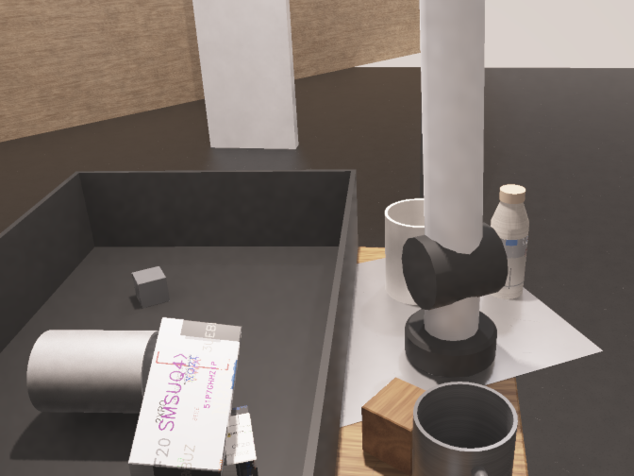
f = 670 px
Operator: Depth order question: does the mug at 91,370 come after the bottle at 512,237 going away from the camera? Format: JSON
Robot: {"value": false}
Operator: Tell me how much more distant the point at 367,189 is than the block at 391,424. Give it in mm. Format: JSON
Robot: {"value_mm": 2275}
Operator: how far away is the cube at 151,286 from the bottle at 512,237
Give it in mm. Format: JSON
Robot: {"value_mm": 448}
Operator: In this image, which is closer: the point at 141,229 or the cube at 151,286? Format: JSON
Robot: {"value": "cube at 151,286"}
Operator: which of the point at 288,274 and the point at 402,234 does the camera see from farther away
Format: JSON
Robot: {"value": "point at 288,274"}
Operator: how far away is the point at 330,457 from the camera in this shot
Give it in mm. Format: JSON
Robot: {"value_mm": 548}
Operator: Tell me the distance from the camera to the point at 196,228. Give it in mm. Format: JSON
Robot: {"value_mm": 991}
Operator: In this picture, how far from the camera is the point at 232,302? Give it in mm. Format: JSON
Robot: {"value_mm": 854}
